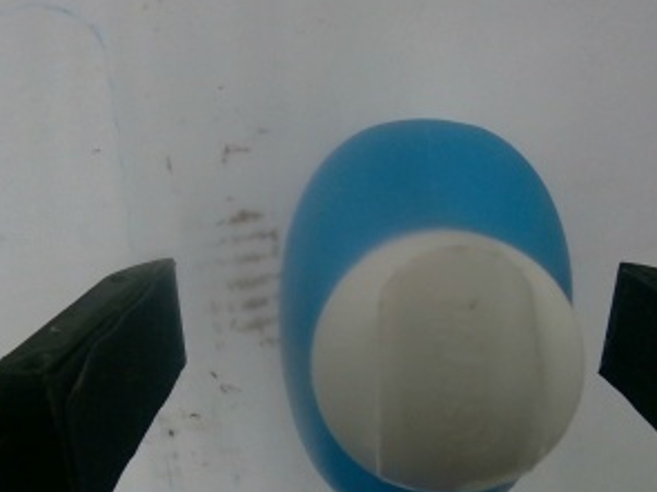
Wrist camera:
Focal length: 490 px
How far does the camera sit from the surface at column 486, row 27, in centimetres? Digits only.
23.1
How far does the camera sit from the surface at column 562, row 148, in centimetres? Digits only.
23.2
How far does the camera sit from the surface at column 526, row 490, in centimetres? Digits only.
24.9
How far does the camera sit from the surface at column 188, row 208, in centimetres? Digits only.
25.3
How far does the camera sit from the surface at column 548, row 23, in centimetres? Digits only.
22.8
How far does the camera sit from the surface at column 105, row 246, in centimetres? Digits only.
25.9
